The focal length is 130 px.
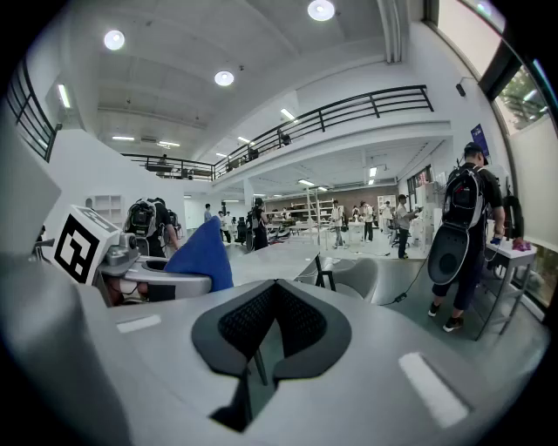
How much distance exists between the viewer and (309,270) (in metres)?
2.41

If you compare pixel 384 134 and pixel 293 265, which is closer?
pixel 293 265

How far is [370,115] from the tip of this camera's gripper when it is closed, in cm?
359.7

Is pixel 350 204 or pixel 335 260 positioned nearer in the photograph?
pixel 335 260

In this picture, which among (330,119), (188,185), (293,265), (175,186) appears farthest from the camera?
(188,185)

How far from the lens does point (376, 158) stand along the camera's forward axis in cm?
332.3

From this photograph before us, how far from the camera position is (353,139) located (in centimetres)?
222.5

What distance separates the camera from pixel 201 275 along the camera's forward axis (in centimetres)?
14.1

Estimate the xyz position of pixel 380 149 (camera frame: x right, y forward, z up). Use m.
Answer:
(2.674, 2.736, 1.874)

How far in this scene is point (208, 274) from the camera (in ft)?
0.48

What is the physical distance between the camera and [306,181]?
4.91m

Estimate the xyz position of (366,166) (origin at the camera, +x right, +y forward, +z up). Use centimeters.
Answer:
(290.9, 375.9, 178.4)

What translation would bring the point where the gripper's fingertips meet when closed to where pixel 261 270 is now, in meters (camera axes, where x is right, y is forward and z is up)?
(-0.118, 0.820, -0.313)

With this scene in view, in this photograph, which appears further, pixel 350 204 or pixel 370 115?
pixel 350 204

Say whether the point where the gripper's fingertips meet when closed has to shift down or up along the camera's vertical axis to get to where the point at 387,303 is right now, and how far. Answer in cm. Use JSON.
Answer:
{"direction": "down", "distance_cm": 100.4}

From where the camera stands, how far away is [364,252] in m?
3.42

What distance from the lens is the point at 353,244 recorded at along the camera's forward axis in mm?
4353

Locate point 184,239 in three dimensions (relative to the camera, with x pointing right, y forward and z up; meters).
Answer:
(-2.740, 3.341, -0.544)

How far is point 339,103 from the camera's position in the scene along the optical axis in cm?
234.3

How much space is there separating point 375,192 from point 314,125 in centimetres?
417.4

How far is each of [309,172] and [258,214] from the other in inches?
115.31

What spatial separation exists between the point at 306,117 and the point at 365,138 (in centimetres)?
170.4

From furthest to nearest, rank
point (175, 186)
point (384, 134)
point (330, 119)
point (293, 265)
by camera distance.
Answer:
point (175, 186) → point (330, 119) → point (384, 134) → point (293, 265)

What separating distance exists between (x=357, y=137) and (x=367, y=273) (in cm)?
267.2

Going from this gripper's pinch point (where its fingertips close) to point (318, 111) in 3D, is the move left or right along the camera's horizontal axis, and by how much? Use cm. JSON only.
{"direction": "right", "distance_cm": 99.0}

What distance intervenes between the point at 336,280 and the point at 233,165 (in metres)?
5.49

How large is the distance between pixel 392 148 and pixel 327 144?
192.6 centimetres
